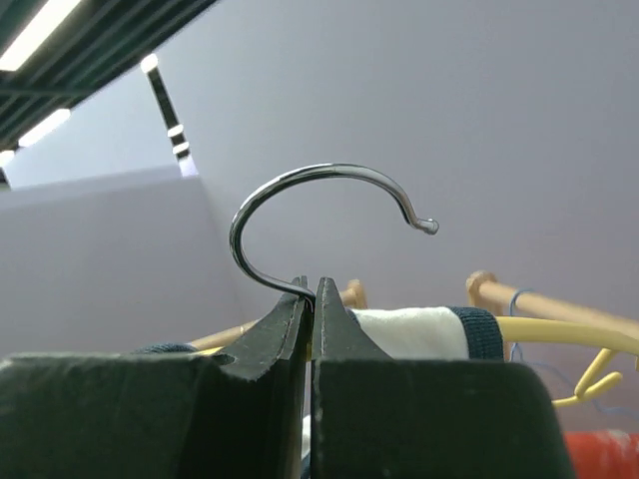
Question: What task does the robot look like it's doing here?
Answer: It appears to be handling a clothes hanger by its hook, probably to hang it up or take it down.

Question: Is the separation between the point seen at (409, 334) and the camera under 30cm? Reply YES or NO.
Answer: YES

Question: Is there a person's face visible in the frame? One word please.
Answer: No

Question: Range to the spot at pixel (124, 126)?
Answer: About 107.7cm

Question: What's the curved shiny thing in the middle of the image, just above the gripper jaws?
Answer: It's a metal hook, like the top of a clothes hanger.

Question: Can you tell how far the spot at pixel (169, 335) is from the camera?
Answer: About 93.7cm

